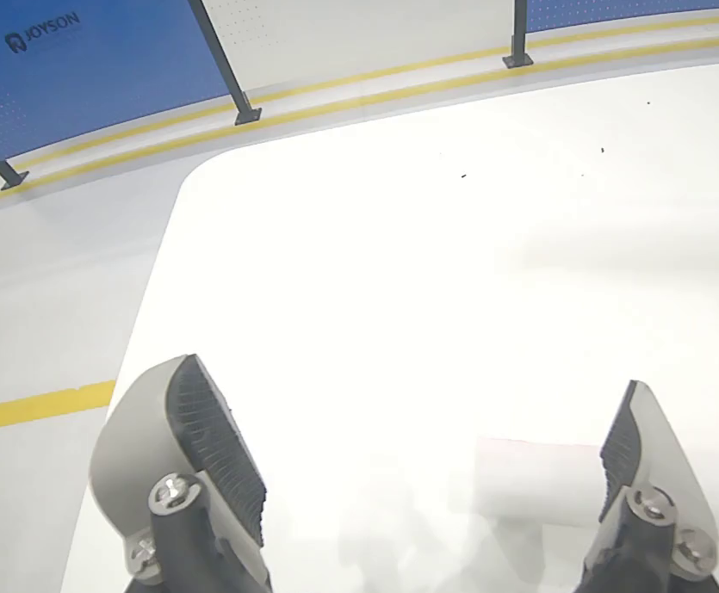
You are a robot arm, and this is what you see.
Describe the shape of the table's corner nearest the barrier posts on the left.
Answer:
The corner is rounded.
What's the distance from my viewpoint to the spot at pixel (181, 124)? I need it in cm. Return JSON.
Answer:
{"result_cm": 255.4}
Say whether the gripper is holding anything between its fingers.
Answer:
No, nothing is gripped between the fingers.
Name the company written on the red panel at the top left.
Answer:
The panel is blue; it says JOYSON.
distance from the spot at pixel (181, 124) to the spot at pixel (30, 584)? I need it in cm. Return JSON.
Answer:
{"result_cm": 229.3}
